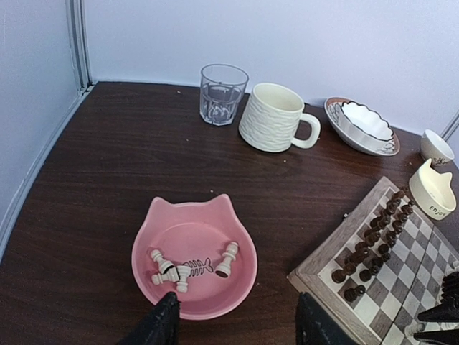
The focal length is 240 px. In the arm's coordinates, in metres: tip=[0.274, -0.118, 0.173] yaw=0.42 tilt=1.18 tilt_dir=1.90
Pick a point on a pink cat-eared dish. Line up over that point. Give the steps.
Pink cat-eared dish: pixel (191, 233)
Going straight down, the gripper lands at: (205, 337)
Error right in the picture ≈ -0.024 m
Error up in the picture ≈ 0.117 m
Picture right, in the arm's axes = (cos(yaw), sin(yaw)) = (cos(0.42), sin(0.42)) = (0.913, 0.408)
Picture up, in the arm's axes = (-sin(yaw), cos(yaw)) = (-0.408, 0.913)
Move = error right × picture right + error up × picture up = -0.024 × (0.913, 0.408) + 0.117 × (-0.408, 0.913) = (-0.070, 0.097) m
Target = tip + move = (0.274, -0.118) + (-0.070, 0.097) = (0.204, -0.021) m
Distance to move = √((-0.070)² + 0.097²) = 0.120 m
Already lined up (within 0.02 m)? 0.120 ≥ 0.02, so no
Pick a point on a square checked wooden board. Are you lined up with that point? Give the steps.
Square checked wooden board: pixel (405, 289)
Going straight down, the gripper lands at: (205, 337)
Error right in the picture ≈ 0.263 m
Error up in the picture ≈ 0.038 m
Picture right, in the arm's axes = (cos(yaw), sin(yaw)) = (cos(0.42), sin(0.42)) = (0.913, 0.408)
Picture up, in the arm's axes = (-sin(yaw), cos(yaw)) = (-0.408, 0.913)
Move = error right × picture right + error up × picture up = 0.263 × (0.913, 0.408) + 0.038 × (-0.408, 0.913) = (0.225, 0.142) m
Target = tip + move = (0.274, -0.118) + (0.225, 0.142) = (0.499, 0.024) m
Distance to move = √(0.225² + 0.142²) = 0.266 m
Lined up (within 0.02 m)? 0.266 ≥ 0.02, so no
